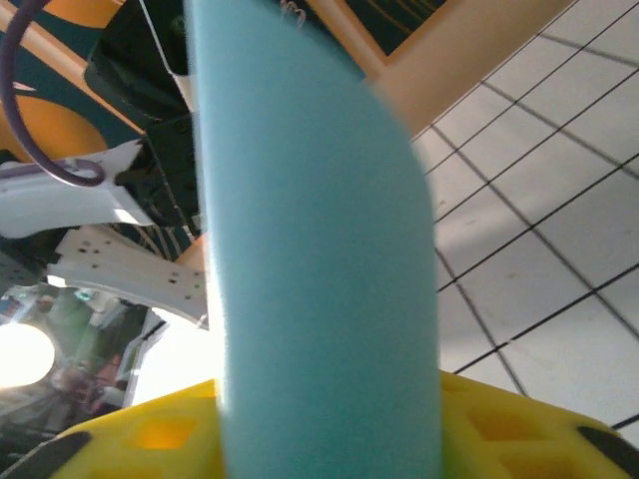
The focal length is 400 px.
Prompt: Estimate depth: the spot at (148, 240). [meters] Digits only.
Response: 0.763

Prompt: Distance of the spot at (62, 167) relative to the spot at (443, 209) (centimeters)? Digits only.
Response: 44.0

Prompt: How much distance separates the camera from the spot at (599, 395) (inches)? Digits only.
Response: 12.1

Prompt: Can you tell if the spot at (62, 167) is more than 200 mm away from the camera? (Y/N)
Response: Y.

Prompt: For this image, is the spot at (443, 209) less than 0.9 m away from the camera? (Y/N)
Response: Y.

